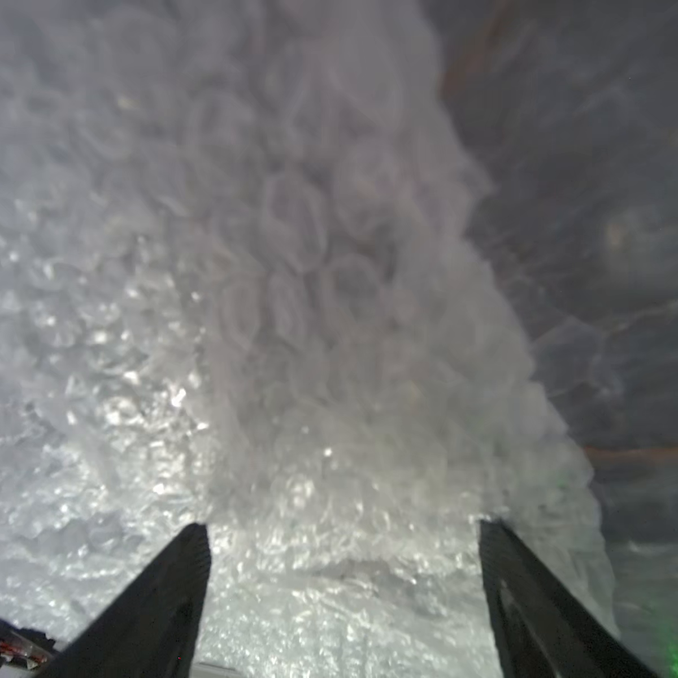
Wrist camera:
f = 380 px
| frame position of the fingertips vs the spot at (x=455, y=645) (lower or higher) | higher |
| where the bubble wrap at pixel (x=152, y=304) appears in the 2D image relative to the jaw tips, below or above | above |
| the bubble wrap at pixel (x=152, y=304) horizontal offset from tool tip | 38 mm left |
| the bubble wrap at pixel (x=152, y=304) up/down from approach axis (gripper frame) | 58 mm up |
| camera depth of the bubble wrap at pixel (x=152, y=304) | 78 mm |
